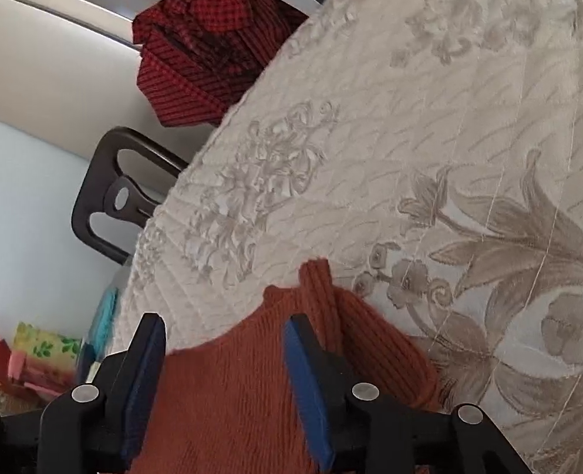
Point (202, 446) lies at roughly 19cm from the camera.
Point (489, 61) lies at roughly 13cm from the camera.
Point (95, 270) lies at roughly 94cm from the camera.
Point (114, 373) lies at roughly 8cm from the camera.
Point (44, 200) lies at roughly 93cm from the camera.
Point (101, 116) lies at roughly 95cm from the camera.
